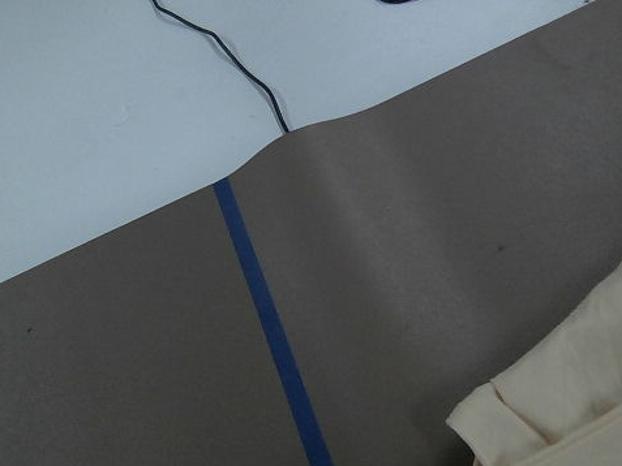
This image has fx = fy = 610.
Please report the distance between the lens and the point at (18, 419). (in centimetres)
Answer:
32.5 centimetres
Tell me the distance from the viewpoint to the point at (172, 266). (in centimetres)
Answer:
34.4 centimetres
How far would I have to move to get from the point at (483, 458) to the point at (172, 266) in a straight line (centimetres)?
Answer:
19.5 centimetres
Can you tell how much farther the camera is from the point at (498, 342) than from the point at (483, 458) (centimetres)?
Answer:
4.4 centimetres
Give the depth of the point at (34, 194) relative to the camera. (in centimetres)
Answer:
54.7 centimetres
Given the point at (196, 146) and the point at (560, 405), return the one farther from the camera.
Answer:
The point at (196, 146)
